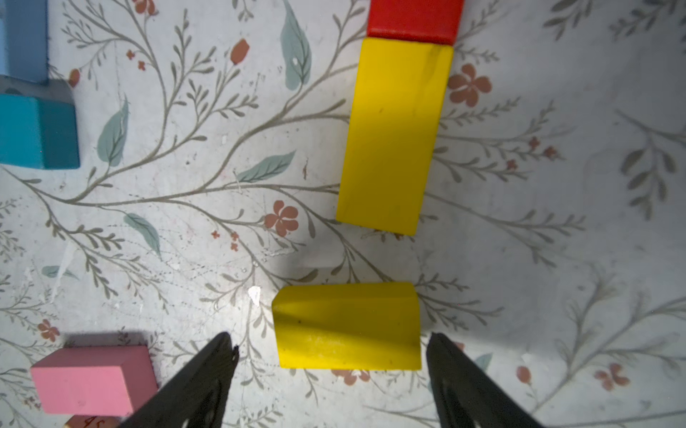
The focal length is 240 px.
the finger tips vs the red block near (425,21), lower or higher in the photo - Lower
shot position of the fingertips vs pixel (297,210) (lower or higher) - Lower
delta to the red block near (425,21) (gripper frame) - Right by 29 mm, up by 104 mm and forward by 32 mm
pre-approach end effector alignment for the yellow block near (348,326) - Right by 6 mm and up by 4 mm
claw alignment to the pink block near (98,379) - Left by 122 mm and down by 42 mm
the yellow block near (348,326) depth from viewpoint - 98 mm
